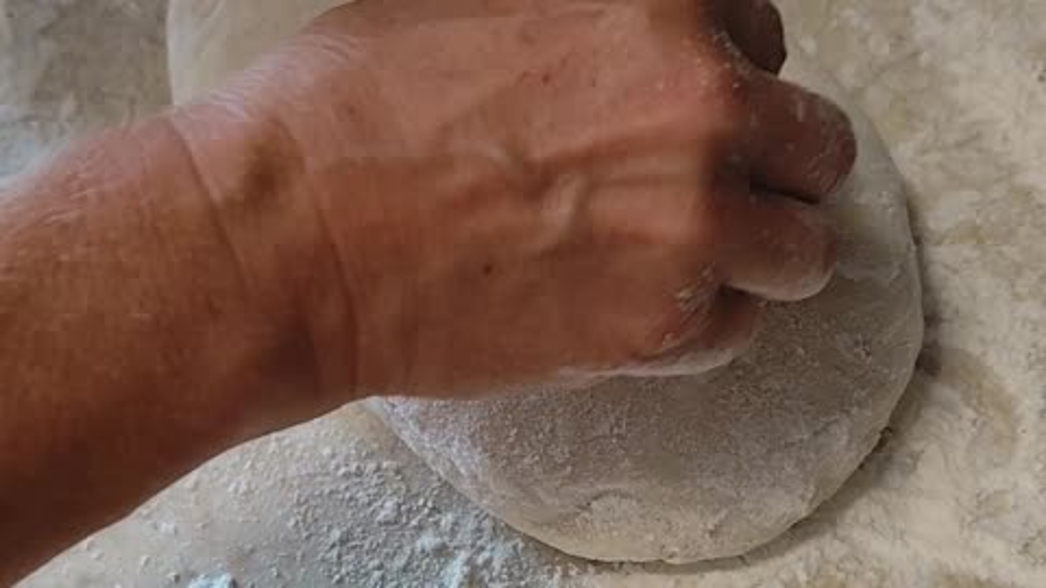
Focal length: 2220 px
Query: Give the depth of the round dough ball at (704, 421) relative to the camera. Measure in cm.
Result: The depth is 44.5 cm.
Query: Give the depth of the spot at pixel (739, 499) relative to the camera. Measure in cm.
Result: The depth is 45.2 cm.
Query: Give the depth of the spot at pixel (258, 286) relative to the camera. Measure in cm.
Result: The depth is 37.5 cm.
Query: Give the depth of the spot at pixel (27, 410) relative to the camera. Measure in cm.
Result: The depth is 36.2 cm.
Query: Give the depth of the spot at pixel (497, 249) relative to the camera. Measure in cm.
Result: The depth is 38.2 cm.
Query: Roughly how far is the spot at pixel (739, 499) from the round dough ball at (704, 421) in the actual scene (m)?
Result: It comes to 0.019 m.
